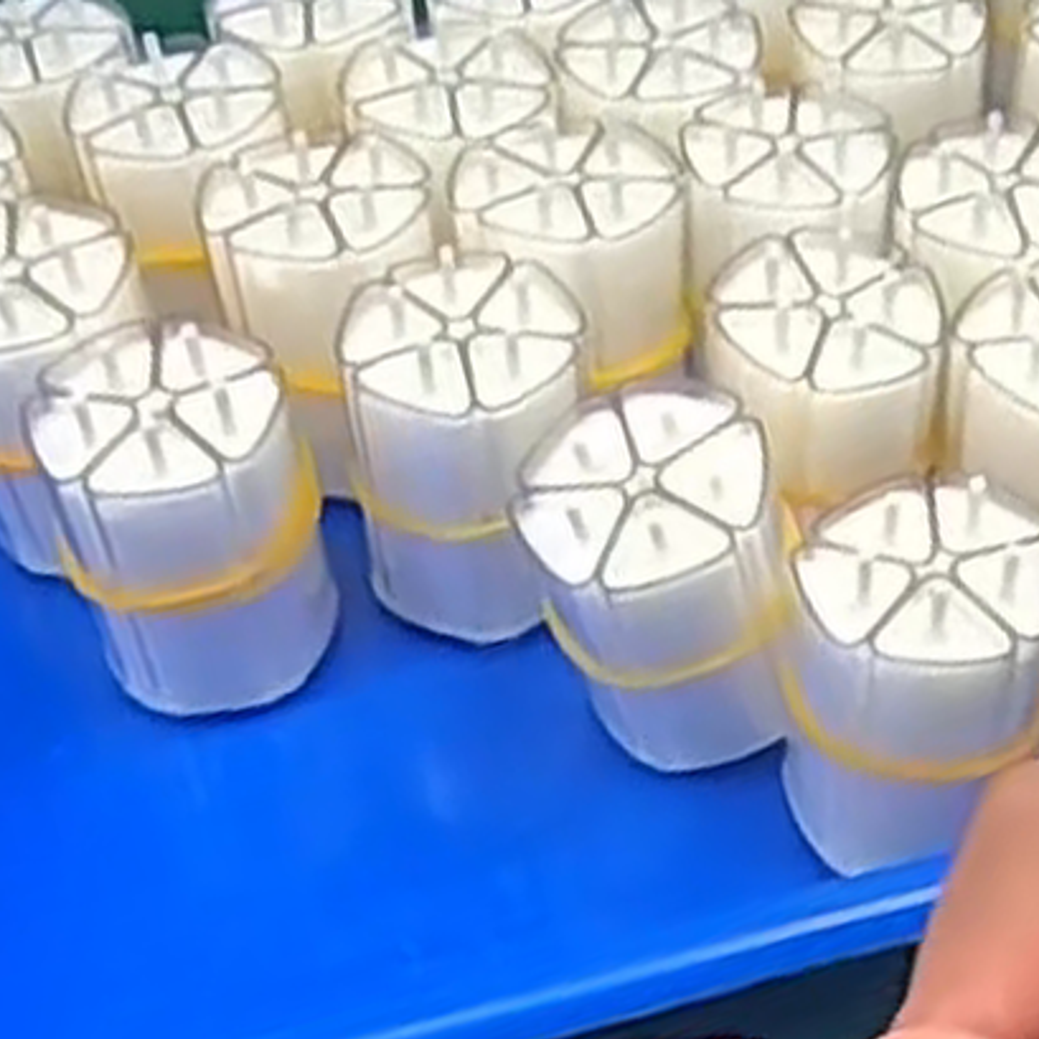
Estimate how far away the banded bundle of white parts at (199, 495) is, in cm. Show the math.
Opposite edges: (137, 322), (243, 709)
True span: about 6.6 cm
Span in pixels = sqrt((243 - 137)^2 + (709 - 322)^2) = 401 px
Focal length: about 2000 px
Depth = focal length * true span / span in pixels = 2000 * 6.6 / 401 = 32.9 cm
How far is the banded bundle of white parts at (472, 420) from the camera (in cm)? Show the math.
Opposite edges: (459, 251), (459, 640)
True span: about 6.6 cm
Span in pixels = 640 - 251 = 389 px
Depth = focal length * true span / span in pixels = 2000 * 6.6 / 389 = 33.9 cm
